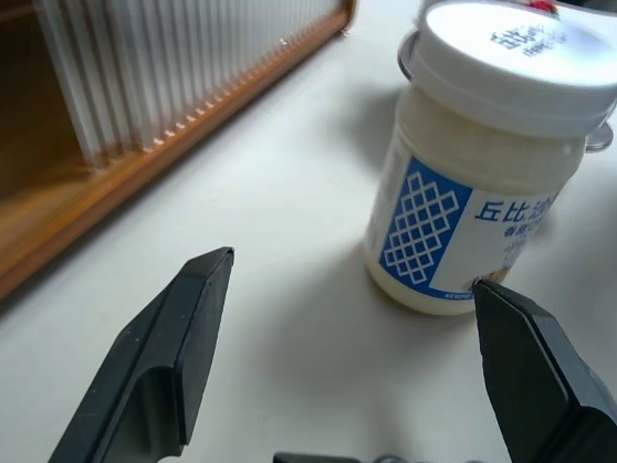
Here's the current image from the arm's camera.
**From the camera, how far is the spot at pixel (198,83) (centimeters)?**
21.7

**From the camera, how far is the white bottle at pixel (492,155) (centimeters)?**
11.8

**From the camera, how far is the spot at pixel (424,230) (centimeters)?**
13.9

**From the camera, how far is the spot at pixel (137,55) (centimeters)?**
17.7

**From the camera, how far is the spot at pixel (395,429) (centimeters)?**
13.1

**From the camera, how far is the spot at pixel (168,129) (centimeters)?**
20.8

